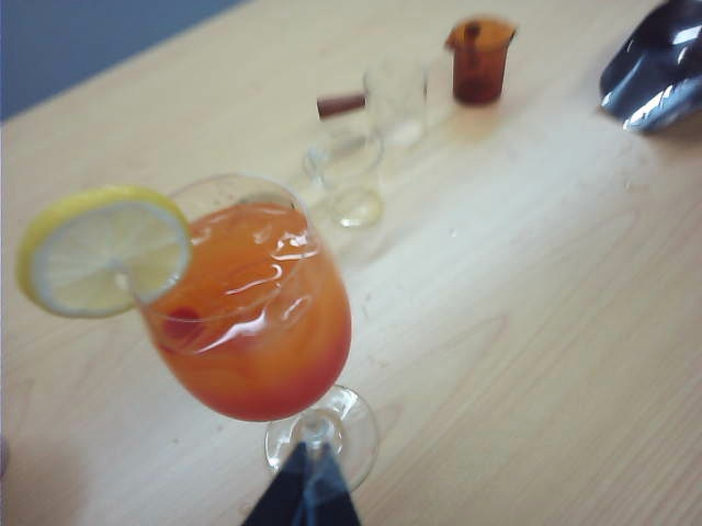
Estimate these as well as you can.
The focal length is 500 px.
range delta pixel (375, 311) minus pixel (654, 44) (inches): -4
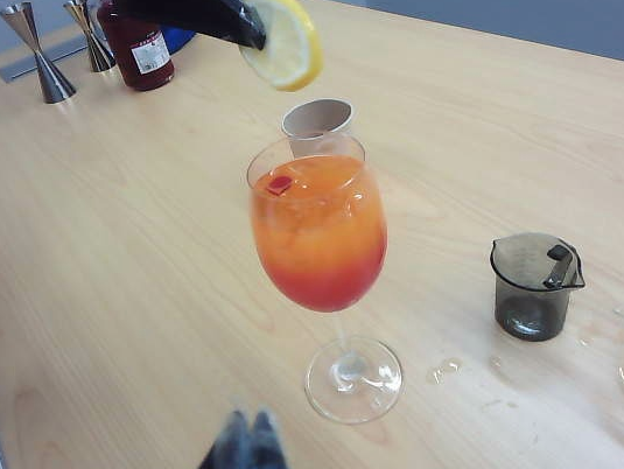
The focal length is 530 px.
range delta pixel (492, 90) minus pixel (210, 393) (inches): 11
